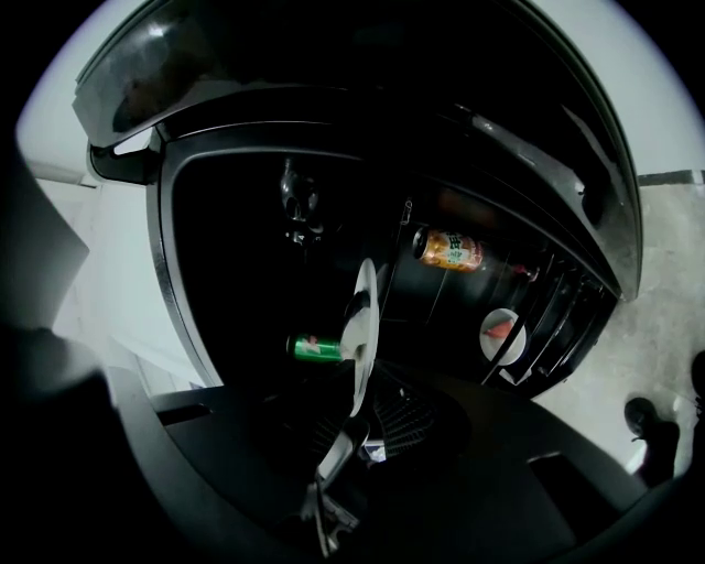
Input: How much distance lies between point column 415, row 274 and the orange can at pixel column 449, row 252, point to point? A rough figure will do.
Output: Approximately 11 centimetres.
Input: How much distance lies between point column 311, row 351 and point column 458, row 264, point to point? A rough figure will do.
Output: Approximately 28 centimetres.
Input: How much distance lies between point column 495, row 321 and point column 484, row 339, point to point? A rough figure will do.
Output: Approximately 6 centimetres.
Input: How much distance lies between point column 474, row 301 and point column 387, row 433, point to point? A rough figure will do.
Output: Approximately 43 centimetres.
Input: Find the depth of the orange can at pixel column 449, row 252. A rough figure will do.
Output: Approximately 23 centimetres.
